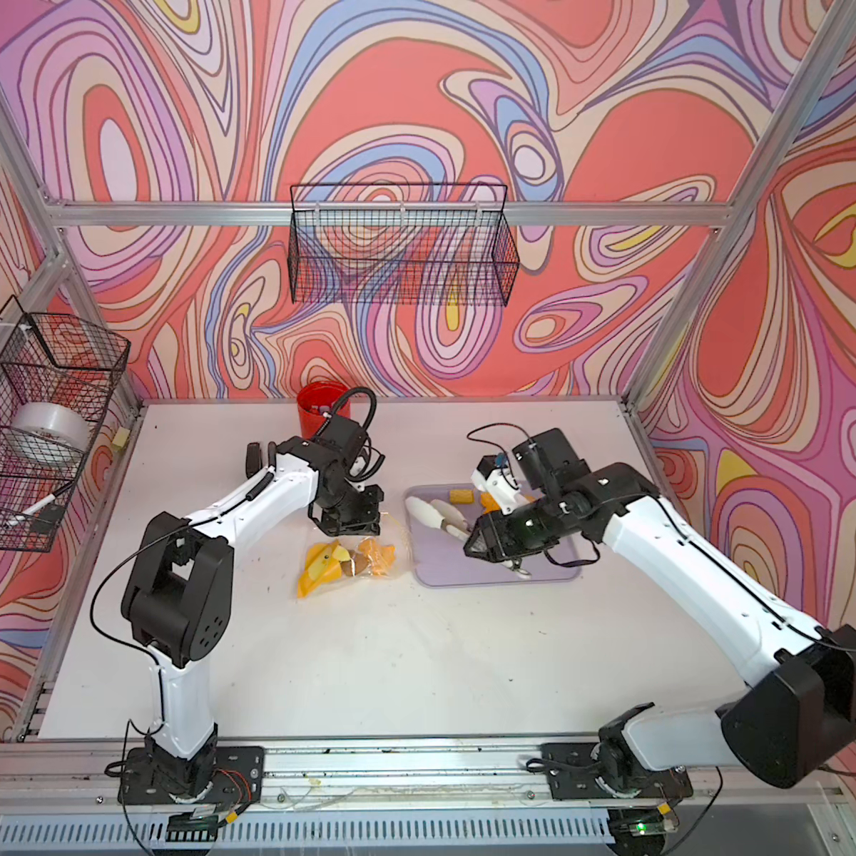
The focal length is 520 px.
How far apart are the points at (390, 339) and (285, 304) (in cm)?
23.9
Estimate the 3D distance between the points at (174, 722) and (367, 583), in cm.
41.9
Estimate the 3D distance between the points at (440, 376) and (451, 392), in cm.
5.6
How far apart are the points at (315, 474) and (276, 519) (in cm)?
7.7
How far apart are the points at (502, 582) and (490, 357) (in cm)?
51.4
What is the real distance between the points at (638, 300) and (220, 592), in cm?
101.0
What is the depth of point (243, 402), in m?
1.257
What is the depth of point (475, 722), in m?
0.811
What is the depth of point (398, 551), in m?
0.974
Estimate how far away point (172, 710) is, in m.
0.580
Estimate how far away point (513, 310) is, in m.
1.101
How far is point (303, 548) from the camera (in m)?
0.979
